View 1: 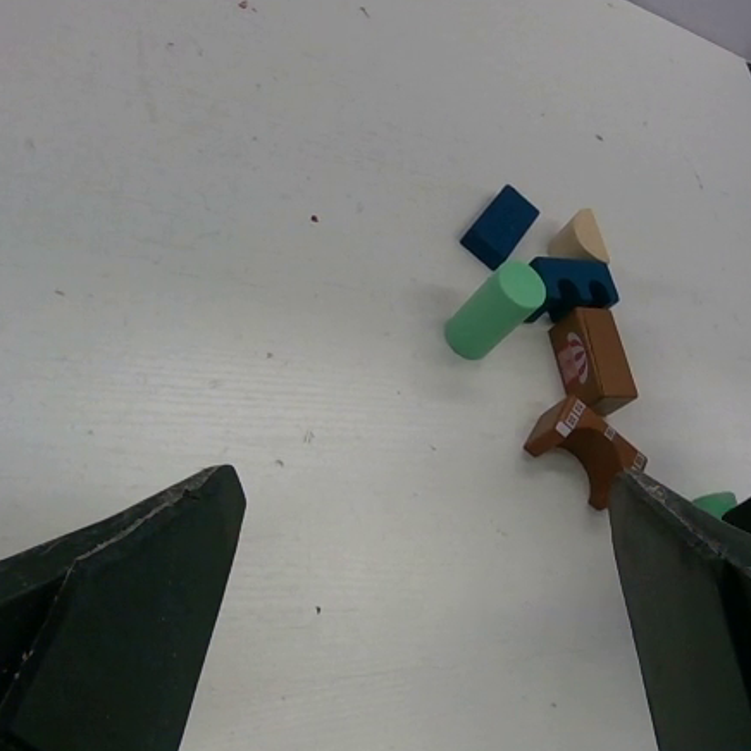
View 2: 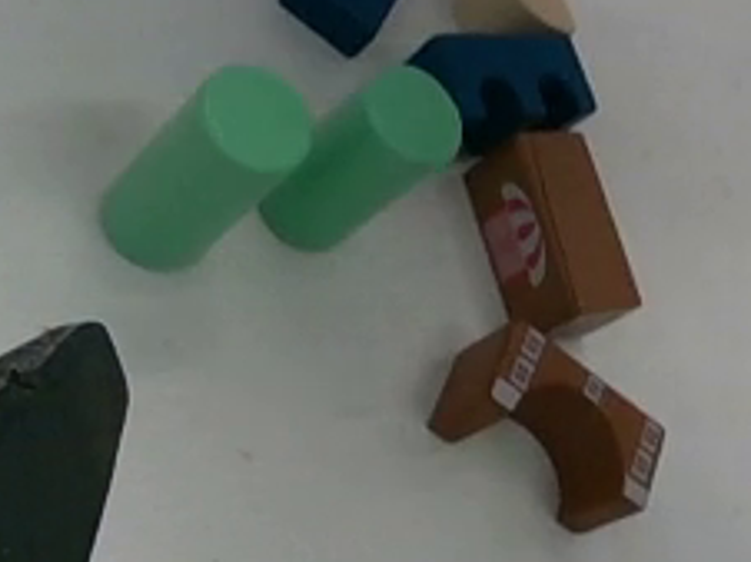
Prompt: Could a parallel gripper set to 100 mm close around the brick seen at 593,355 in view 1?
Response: yes

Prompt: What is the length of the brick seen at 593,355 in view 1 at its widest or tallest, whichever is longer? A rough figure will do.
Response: My estimate is 65 mm.

